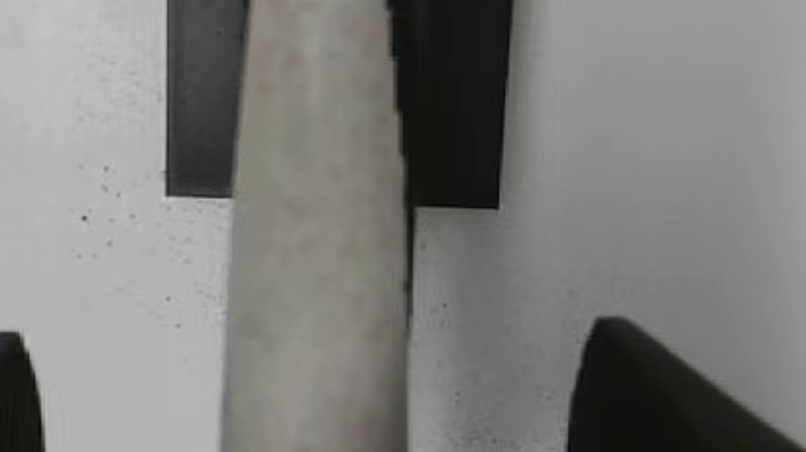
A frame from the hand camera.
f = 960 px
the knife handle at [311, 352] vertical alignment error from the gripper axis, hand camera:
Up by 2.4 cm
